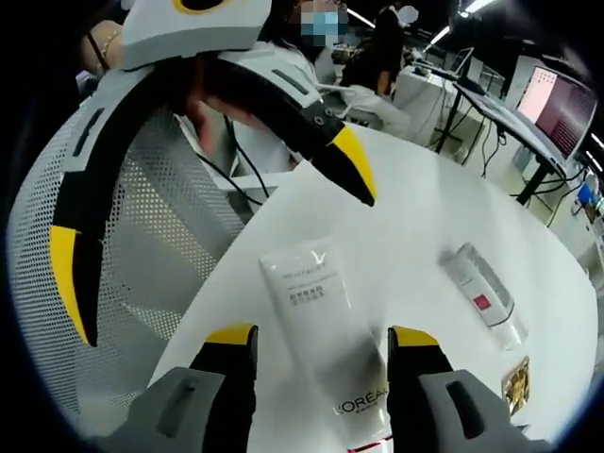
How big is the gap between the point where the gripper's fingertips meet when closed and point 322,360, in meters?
0.032

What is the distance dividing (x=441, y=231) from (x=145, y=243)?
281 millimetres

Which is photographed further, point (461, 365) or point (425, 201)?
point (425, 201)

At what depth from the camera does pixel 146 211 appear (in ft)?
0.377

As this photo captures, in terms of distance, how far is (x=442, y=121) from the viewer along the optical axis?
1.138 metres

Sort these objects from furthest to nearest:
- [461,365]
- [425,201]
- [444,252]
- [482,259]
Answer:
1. [425,201]
2. [444,252]
3. [482,259]
4. [461,365]

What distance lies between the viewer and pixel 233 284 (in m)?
0.147

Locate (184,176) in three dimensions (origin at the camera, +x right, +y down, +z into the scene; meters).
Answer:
(-0.101, -0.046, 0.127)

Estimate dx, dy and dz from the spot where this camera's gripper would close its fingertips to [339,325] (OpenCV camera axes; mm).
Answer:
(7, 8, 4)

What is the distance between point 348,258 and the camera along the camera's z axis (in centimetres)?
16.4

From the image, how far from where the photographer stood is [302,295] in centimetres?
14.4

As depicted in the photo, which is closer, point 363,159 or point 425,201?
point 363,159

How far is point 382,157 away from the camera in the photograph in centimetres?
25.6

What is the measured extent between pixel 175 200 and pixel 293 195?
0.384ft

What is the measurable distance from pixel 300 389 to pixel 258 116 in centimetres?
18.0

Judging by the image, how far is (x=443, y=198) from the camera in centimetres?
21.5

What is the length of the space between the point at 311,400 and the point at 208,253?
5.80 inches

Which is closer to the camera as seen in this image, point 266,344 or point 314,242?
point 266,344

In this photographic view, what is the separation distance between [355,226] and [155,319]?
0.208m

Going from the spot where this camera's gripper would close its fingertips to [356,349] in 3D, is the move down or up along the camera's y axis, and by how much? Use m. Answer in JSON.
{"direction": "down", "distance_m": 0.024}

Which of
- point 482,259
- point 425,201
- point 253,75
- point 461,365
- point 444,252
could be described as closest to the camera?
point 253,75

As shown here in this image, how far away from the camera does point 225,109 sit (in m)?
0.113

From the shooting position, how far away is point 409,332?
3.51 inches

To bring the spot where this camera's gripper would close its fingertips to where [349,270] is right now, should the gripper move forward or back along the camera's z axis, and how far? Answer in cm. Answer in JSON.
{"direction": "forward", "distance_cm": 3.0}

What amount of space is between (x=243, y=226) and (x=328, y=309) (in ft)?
0.370

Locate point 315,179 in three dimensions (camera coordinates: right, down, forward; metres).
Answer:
(0.002, -0.063, 0.219)

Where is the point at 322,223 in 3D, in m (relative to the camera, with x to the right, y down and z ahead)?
(0.008, -0.012, 0.184)
